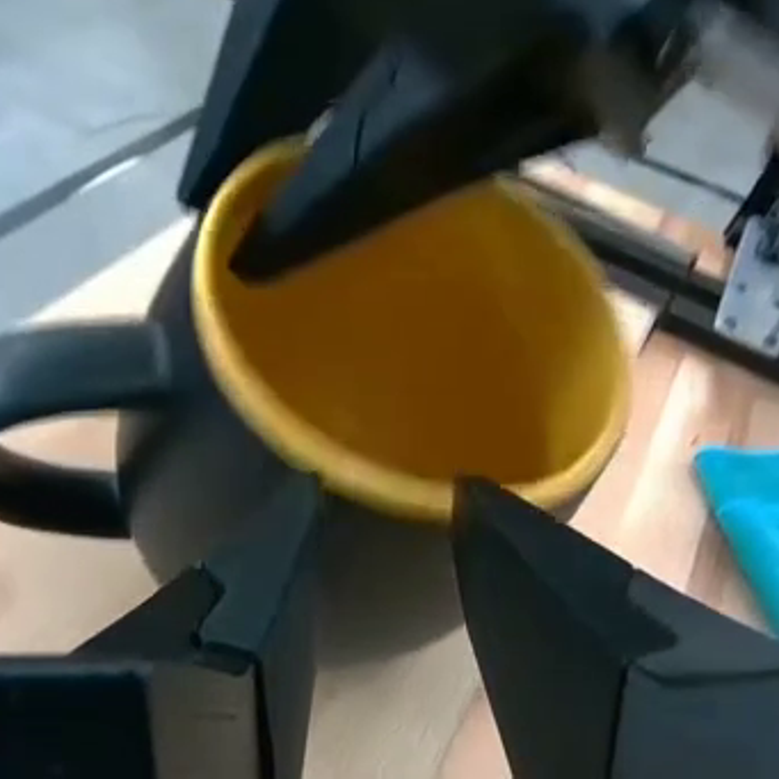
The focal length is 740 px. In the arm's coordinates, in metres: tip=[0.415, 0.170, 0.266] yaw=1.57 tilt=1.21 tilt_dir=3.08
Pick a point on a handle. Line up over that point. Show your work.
Handle: pixel (71, 368)
Going straight down, the gripper lands at: (385, 524)
Offset right in the picture ~ -0.053 m
Offset up in the picture ~ 0.026 m
Picture right, in the arm's axes = (cos(yaw), sin(yaw)) = (cos(1.57), sin(1.57)) = (0.001, 1.000)
Picture up, in the arm's axes = (-sin(yaw), cos(yaw)) = (-1.000, 0.001)
Move = offset right * picture right + offset up * picture up = -0.053 * (0.001, 1.000) + 0.026 * (-1.000, 0.001) = (-0.026, -0.053) m
Target = tip + move = (0.415, 0.170) + (-0.026, -0.053) = (0.389, 0.117) m
Length of the move = sqrt((-0.026)**2 + (-0.053)**2) = 0.059 m
Lined up before the move (within 0.02 m)? 0.059 >= 0.02, so no
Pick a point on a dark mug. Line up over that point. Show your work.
Dark mug: pixel (405, 368)
Going straight down, the gripper lands at: (385, 524)
Offset right in the picture ~ 0.017 m
Offset up in the picture ~ 0.078 m
Picture right, in the arm's axes = (cos(yaw), sin(yaw)) = (cos(1.57), sin(1.57)) = (0.001, 1.000)
Picture up, in the arm's axes = (-sin(yaw), cos(yaw)) = (-1.000, 0.001)
Move = offset right * picture right + offset up * picture up = 0.017 * (0.001, 1.000) + 0.078 * (-1.000, 0.001) = (-0.078, 0.017) m
Target = tip + move = (0.415, 0.170) + (-0.078, 0.017) = (0.337, 0.187) m
Length of the move = sqrt((-0.078)**2 + 0.017**2) = 0.080 m
Lined up before the move (within 0.02 m)? 0.080 >= 0.02, so no
